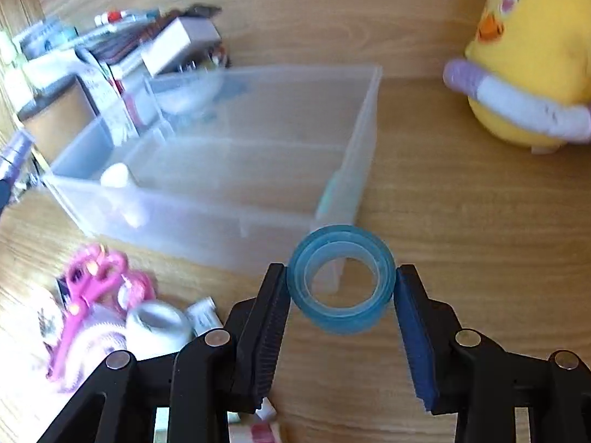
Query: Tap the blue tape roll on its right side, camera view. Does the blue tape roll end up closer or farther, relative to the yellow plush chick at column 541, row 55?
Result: farther
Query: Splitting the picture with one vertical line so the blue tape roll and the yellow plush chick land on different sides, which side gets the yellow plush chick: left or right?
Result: right
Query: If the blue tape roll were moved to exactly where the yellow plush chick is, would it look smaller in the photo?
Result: yes
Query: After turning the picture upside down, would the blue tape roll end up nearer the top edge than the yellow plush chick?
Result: yes
